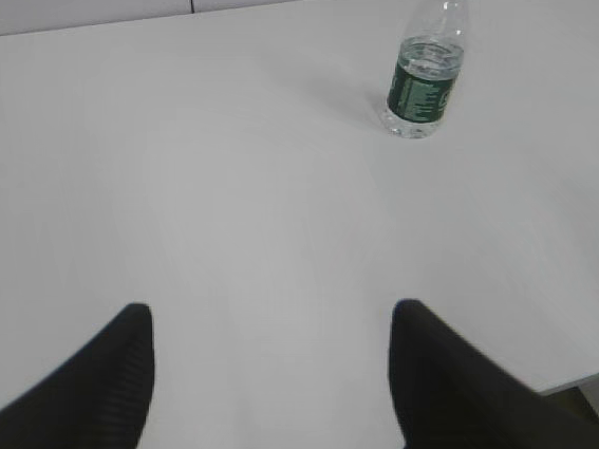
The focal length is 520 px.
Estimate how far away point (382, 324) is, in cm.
38.9
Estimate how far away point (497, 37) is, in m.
0.670
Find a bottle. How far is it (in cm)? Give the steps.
Pixel: (435, 35)
Edge pixels: (403, 37), (463, 53)
Apparent span = √((463 - 403)² + (53 - 37)²) = 62 px
Real span ≈ 5.4 cm
Distance from the camera = focal length · real span / apparent span = 520 · 5.4 / 62 = 45.3 cm
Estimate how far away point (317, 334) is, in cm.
38.2
